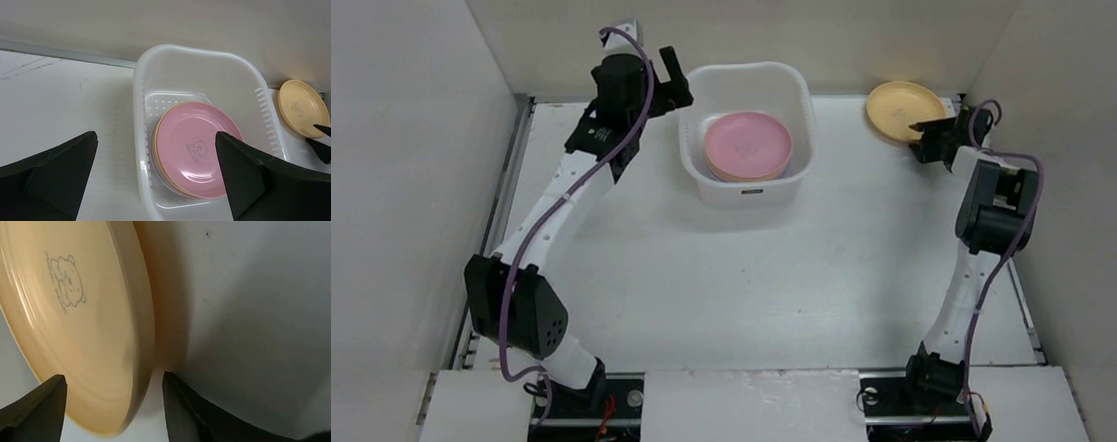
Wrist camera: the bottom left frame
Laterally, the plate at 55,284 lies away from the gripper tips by 42 millimetres left.
